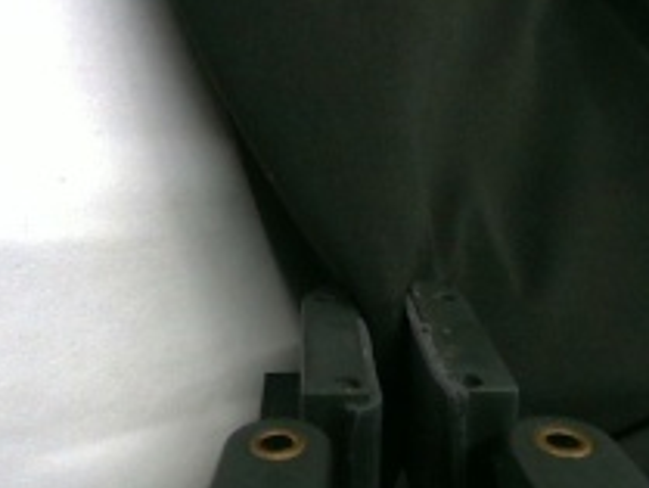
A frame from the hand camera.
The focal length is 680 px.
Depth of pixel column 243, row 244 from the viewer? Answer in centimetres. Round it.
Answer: 12 cm
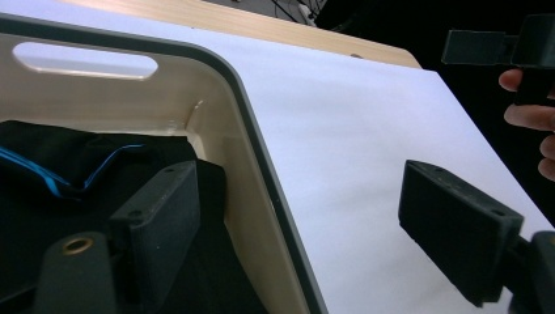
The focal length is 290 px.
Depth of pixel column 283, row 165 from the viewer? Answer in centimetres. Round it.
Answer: 32 cm
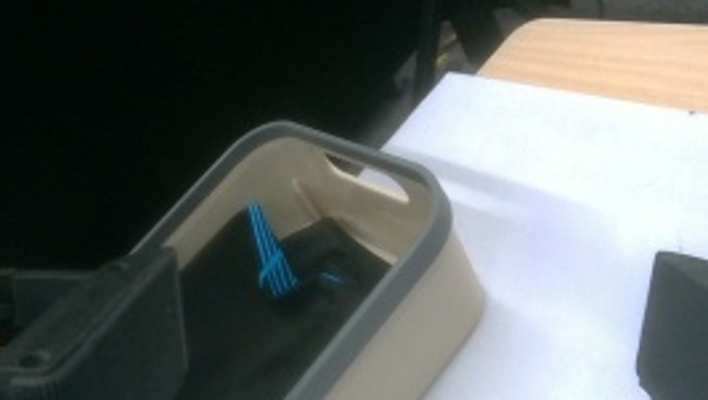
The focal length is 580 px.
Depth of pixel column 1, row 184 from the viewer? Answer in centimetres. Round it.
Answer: 98 cm
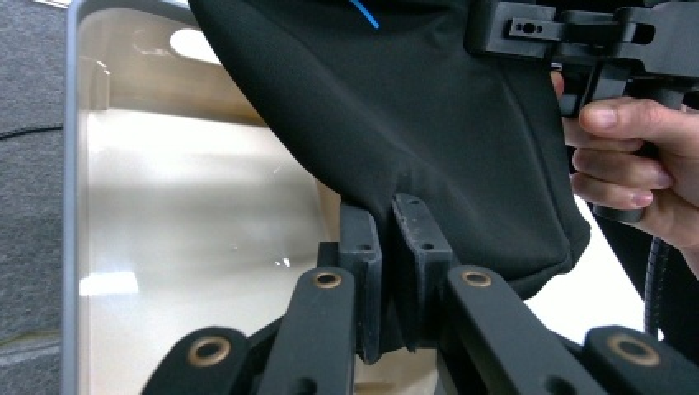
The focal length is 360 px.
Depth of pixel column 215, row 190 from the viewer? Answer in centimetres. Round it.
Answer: 27 cm
